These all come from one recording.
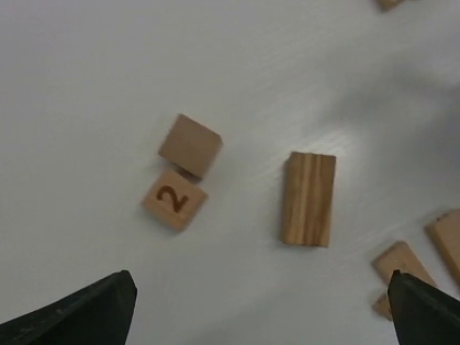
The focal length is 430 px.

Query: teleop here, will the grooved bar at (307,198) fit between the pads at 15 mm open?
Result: No
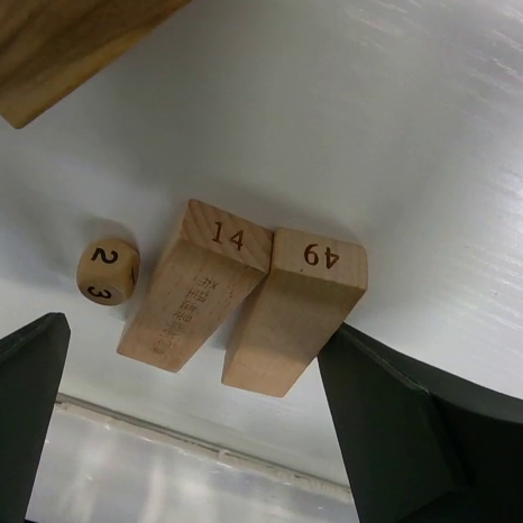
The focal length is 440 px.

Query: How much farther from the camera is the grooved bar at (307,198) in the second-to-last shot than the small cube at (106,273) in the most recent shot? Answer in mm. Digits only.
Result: 150
